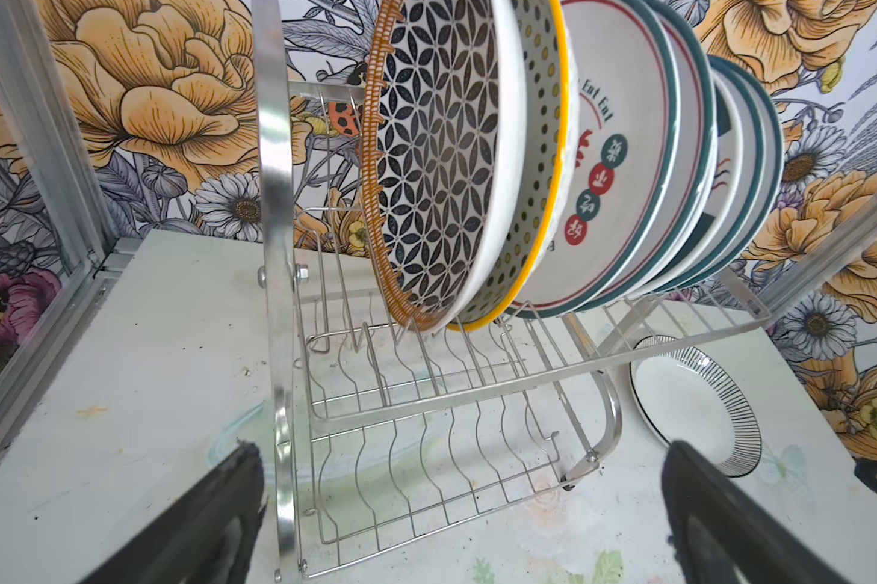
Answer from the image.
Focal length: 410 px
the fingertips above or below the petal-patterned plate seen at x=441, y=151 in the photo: below
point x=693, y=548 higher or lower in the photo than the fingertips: lower
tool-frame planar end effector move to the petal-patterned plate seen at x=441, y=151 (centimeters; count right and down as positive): (-1.2, -1.6)
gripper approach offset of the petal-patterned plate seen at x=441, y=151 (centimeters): 19.8
